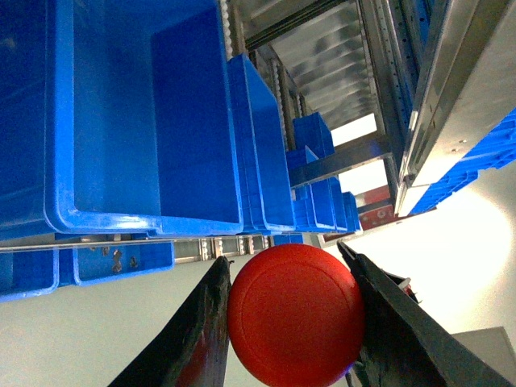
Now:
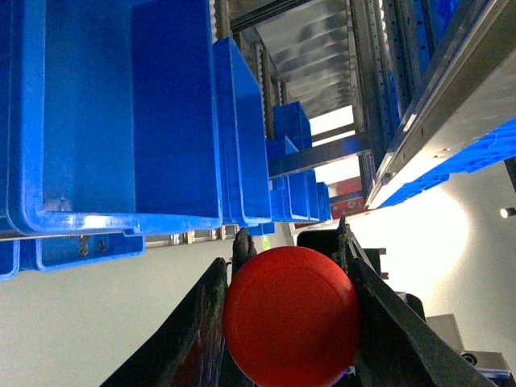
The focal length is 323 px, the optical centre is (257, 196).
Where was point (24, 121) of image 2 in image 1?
[57, 132]
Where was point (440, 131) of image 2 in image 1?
[449, 120]
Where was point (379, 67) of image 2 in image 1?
[393, 70]
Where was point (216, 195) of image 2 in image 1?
[236, 202]
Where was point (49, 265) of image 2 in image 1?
[86, 280]
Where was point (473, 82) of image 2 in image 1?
[469, 65]
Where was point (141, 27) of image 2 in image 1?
[160, 51]
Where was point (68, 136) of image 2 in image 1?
[98, 153]
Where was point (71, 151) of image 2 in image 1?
[100, 166]
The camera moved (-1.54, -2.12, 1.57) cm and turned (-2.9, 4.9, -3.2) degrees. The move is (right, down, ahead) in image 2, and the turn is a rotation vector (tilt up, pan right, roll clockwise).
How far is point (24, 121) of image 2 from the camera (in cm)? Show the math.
Same point in image 1: (57, 132)
Lens distortion: small
Without the rotation = (57, 132) rotated by (2.9, -4.9, 3.2) degrees = (18, 98)
Shift in y = 98 - 121 = -23 px
Pixels from centre = 98 - 196 = -98 px
Depth = (focal length * move down - pixels from centre * move ahead) / shift = (323 * (-2.12) - (-98) * 1.57) / (-23) = (-684.76 - (-153.86)) / (-23) = -530.9 / (-23) = 23.1 cm
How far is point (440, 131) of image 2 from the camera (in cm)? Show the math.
Same point in image 1: (449, 120)
Lens distortion: small
Without the rotation = (449, 120) rotated by (2.9, -4.9, 3.2) degrees = (420, 116)
Shift in x = 420 - 440 = -20 px
Pixels from centre = 420 - 257 = 163 px
Depth = (focal length * move right - pixels from centre * move ahead) / shift = (323 * (-1.54) - 163 * 1.57) / (-20) = (-497.42 - 255.91) / (-20) = -753.33 / (-20) = 37.7 cm
